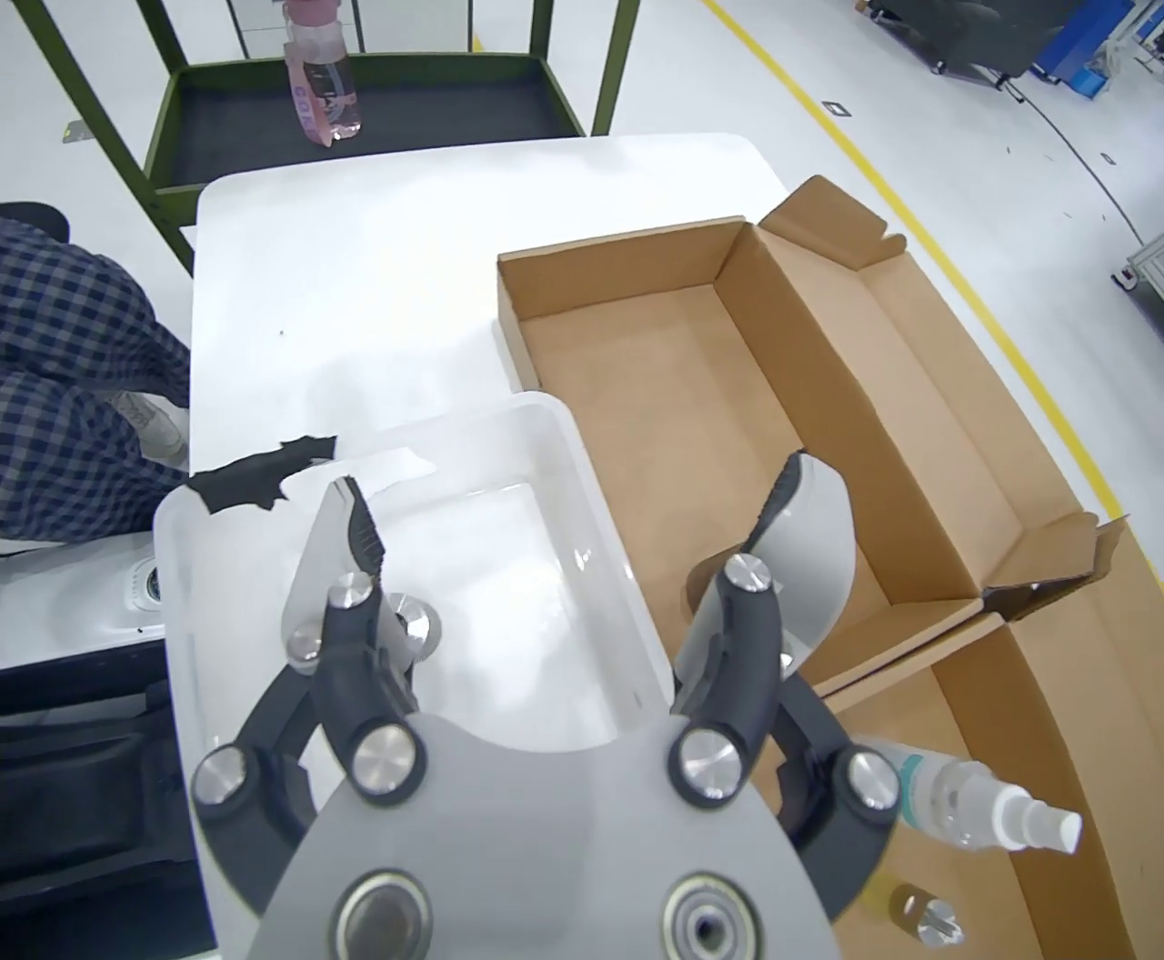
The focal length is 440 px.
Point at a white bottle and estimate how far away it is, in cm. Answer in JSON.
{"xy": [951, 798], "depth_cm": 17.2}
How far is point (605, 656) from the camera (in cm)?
25.9
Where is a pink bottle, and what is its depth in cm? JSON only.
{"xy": [313, 21], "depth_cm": 57.2}
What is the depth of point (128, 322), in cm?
48.5
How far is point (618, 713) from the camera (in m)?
0.257
